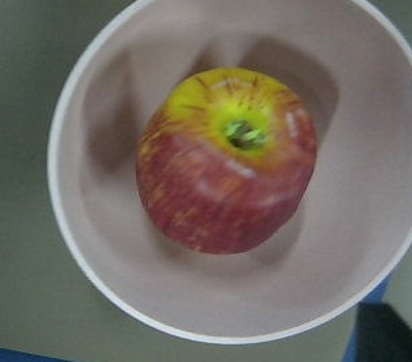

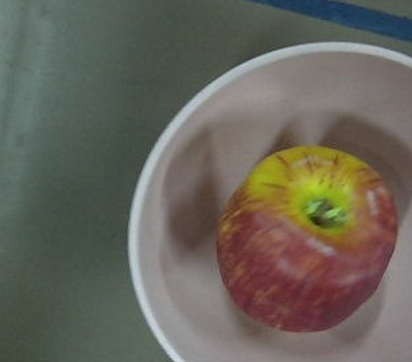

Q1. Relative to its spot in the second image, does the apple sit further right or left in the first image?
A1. left

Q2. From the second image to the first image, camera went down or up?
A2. down

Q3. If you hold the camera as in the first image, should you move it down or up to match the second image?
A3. up

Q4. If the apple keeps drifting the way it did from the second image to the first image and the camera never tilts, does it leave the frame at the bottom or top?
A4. top

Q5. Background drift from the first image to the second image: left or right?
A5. right

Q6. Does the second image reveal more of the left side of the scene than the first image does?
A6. yes

